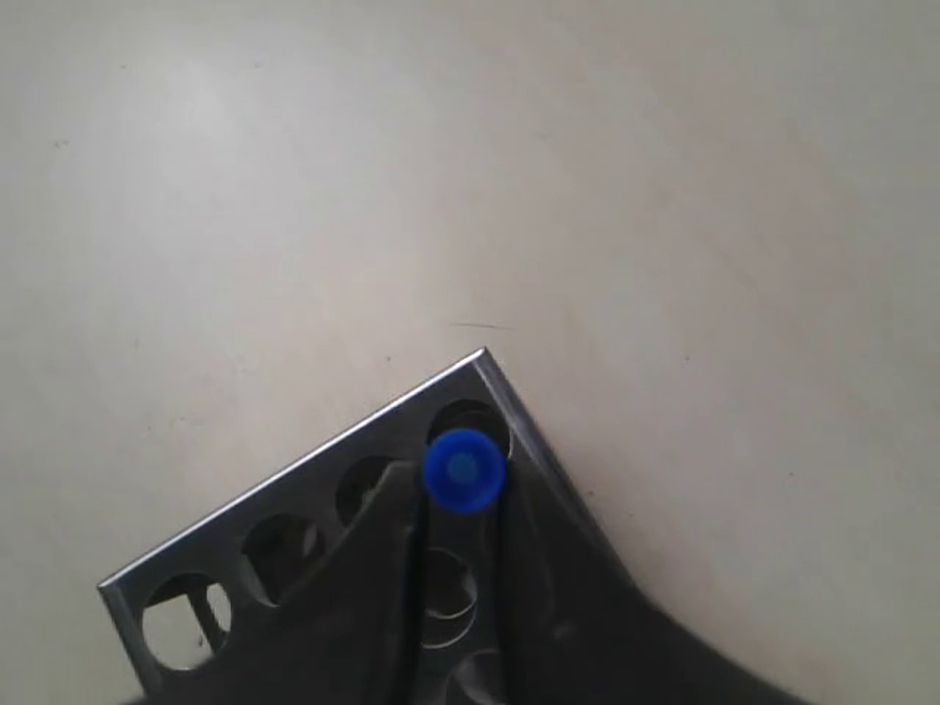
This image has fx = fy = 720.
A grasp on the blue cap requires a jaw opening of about 11 millimeters.
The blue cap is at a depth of 102 millimeters.
